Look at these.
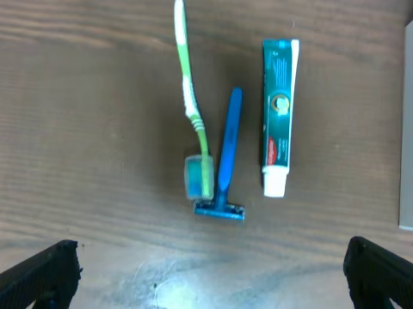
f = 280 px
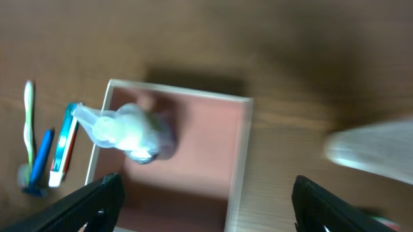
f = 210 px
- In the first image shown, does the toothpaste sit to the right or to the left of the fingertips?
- Right.
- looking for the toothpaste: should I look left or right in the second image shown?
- Left.
